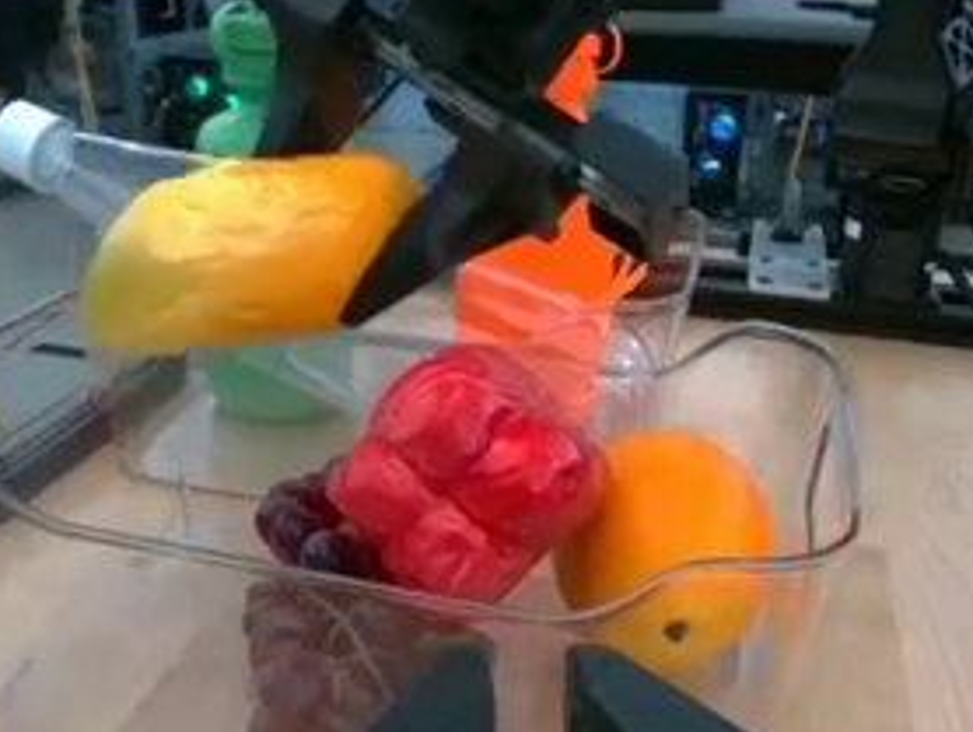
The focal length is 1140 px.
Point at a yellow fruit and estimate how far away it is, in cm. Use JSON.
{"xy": [243, 243], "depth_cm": 33.1}
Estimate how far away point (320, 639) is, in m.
0.29
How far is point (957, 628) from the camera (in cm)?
41.9
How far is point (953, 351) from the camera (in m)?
0.70
